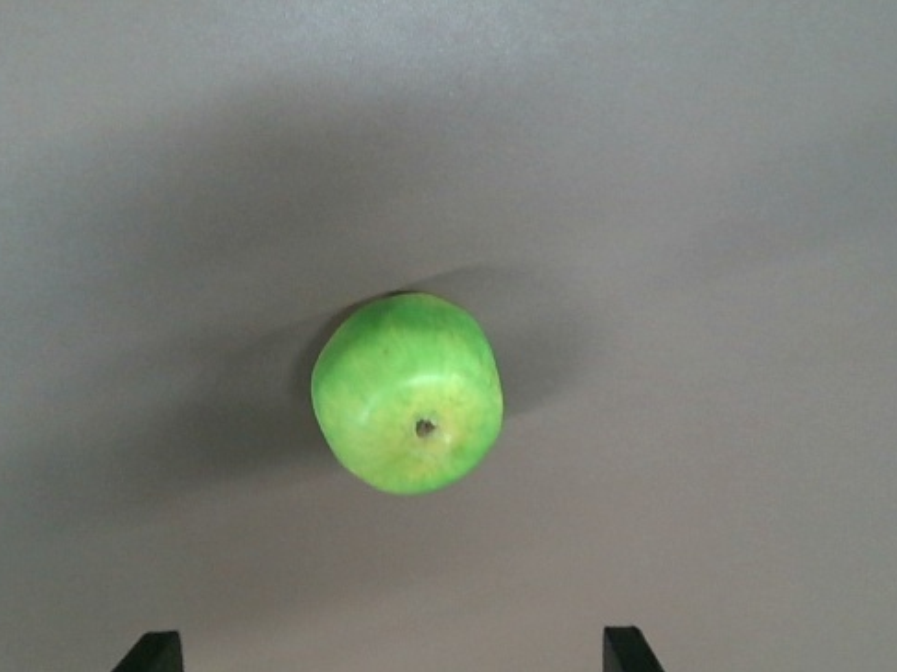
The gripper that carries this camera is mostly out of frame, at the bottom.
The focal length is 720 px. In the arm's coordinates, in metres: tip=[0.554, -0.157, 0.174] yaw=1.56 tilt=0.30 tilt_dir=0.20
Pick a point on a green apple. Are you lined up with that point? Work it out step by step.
Green apple: pixel (409, 394)
Going straight down, the gripper lands at: (388, 417)
Offset right in the picture ≈ 0.008 m
Offset up in the picture ≈ 0.008 m
Picture right, in the arm's axes = (cos(yaw), sin(yaw)) = (cos(1.56), sin(1.56)) = (0.011, 1.000)
Picture up, in the arm's axes = (-sin(yaw), cos(yaw)) = (-1.000, 0.011)
Move = offset right × picture right + offset up × picture up = 0.008 × (0.011, 1.000) + 0.008 × (-1.000, 0.011) = (-0.008, 0.008) m
Target = tip + move = (0.554, -0.157) + (-0.008, 0.008) = (0.546, -0.149) m
Distance to move = √((-0.008)² + 0.008²) = 0.011 m
Lined up (within 0.02 m)? 0.011 < 0.02, so yes
